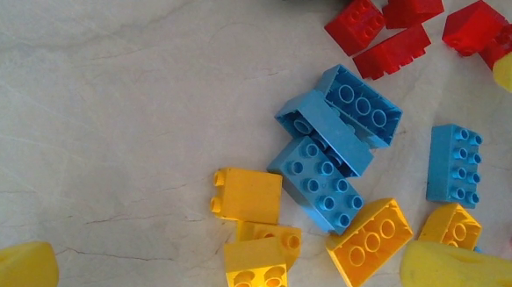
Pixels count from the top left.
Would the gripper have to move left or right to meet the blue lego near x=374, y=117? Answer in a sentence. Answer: Relative to the gripper, the blue lego near x=374, y=117 is on the right.
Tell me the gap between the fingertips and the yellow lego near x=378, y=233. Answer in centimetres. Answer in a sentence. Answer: The yellow lego near x=378, y=233 lies roughly 18.3 centimetres from the fingertips.
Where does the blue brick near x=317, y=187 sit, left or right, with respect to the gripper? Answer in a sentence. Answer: In this image, the blue brick near x=317, y=187 sits on the gripper's right.
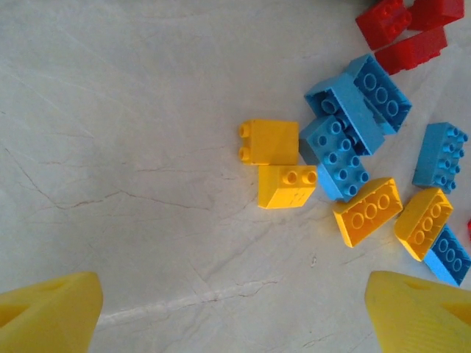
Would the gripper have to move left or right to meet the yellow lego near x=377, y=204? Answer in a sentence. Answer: Relative to the gripper, the yellow lego near x=377, y=204 is on the right.
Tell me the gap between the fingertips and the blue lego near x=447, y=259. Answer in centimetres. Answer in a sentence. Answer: The blue lego near x=447, y=259 lies roughly 28.0 centimetres from the fingertips.
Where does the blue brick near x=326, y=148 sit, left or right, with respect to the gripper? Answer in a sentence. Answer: In this image, the blue brick near x=326, y=148 sits on the gripper's right.
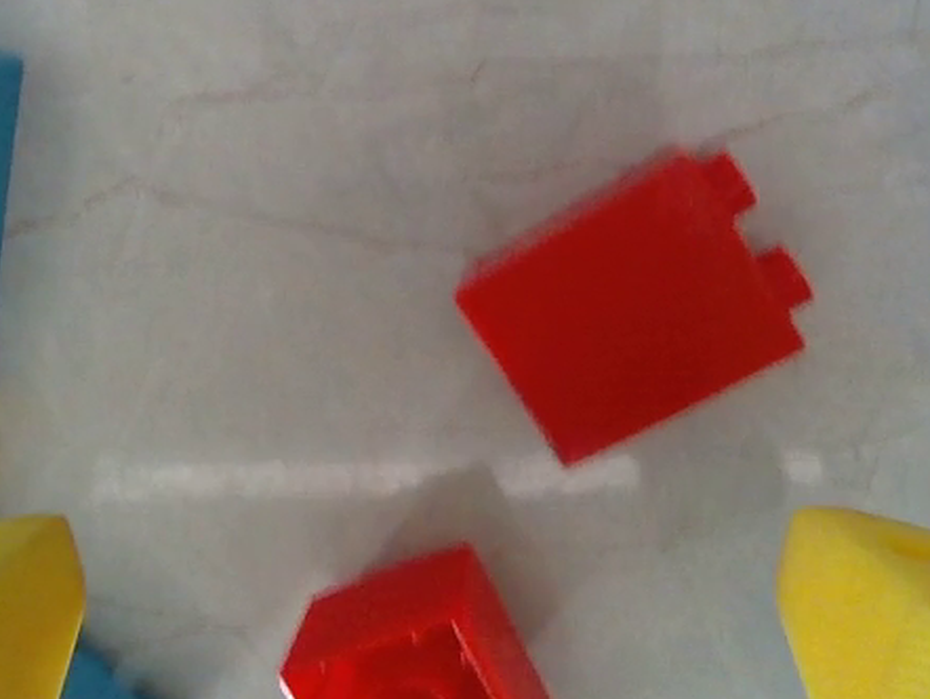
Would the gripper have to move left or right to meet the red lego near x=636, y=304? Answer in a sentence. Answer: Relative to the gripper, the red lego near x=636, y=304 is on the right.
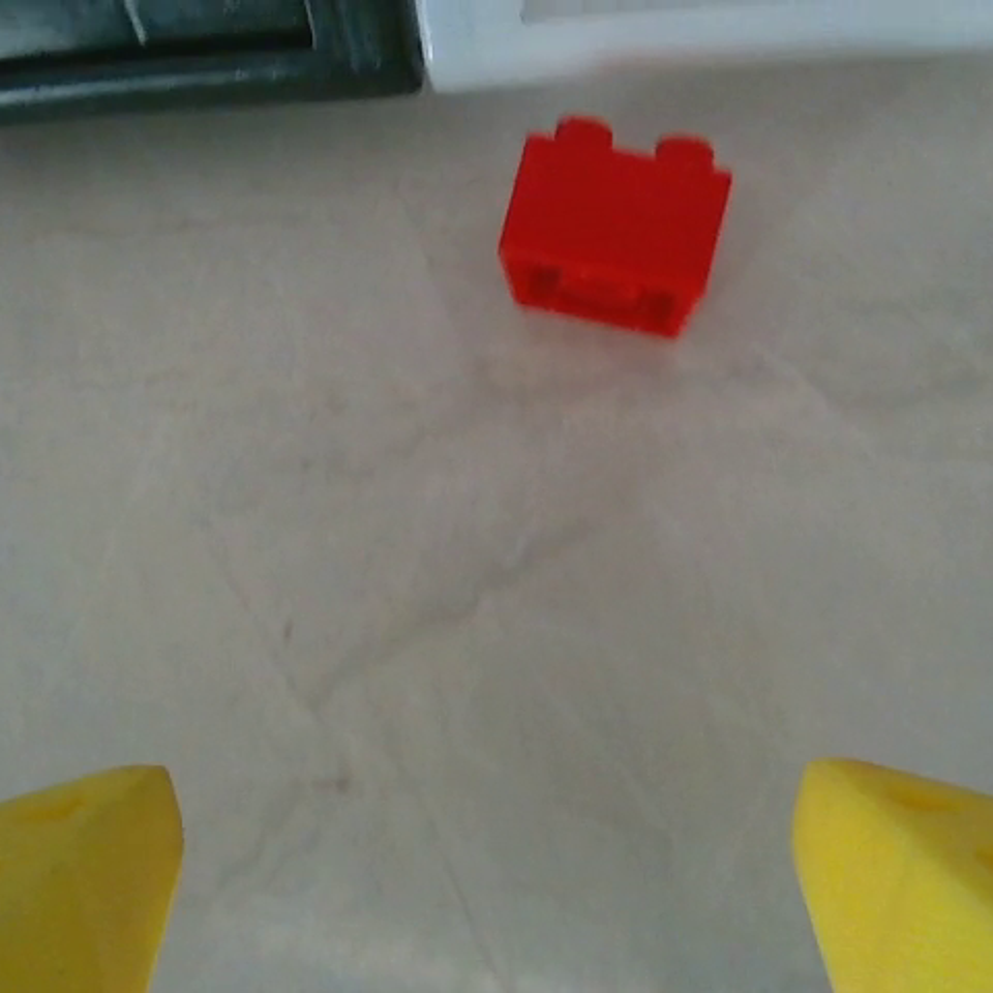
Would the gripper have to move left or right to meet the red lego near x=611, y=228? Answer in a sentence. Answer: Relative to the gripper, the red lego near x=611, y=228 is on the right.
